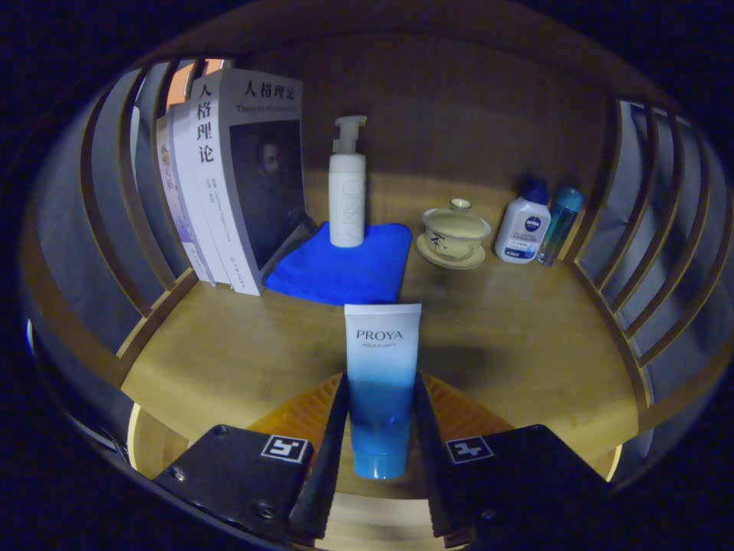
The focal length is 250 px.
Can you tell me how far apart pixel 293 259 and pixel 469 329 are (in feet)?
0.592

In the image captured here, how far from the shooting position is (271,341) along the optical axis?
180mm

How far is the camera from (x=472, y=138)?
22.6cm

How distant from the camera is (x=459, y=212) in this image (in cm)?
23.8

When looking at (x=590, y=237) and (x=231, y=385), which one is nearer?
(x=231, y=385)

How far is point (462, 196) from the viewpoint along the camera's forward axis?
27.9cm

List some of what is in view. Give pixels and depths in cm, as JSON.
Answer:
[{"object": "lidded cup", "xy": [455, 233], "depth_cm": 24.1}, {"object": "blue tube", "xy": [381, 383], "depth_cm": 11.9}, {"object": "pump bottle", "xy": [347, 187], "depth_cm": 24.8}, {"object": "blue cloth", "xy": [342, 272], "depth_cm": 22.6}]

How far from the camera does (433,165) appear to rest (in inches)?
10.28

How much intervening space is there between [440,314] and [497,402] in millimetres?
99

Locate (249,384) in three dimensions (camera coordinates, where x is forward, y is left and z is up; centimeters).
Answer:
(14.6, 8.7, -8.9)

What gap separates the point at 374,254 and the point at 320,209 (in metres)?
0.137

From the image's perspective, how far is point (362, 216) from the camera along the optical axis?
10.49 inches

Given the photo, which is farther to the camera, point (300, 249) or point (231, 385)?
point (300, 249)

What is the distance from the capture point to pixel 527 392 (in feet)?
0.427

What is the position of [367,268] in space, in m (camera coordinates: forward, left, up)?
(0.231, 0.000, 0.008)

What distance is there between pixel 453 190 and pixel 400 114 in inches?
5.03

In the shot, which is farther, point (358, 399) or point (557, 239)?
point (557, 239)

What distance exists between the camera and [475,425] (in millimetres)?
72
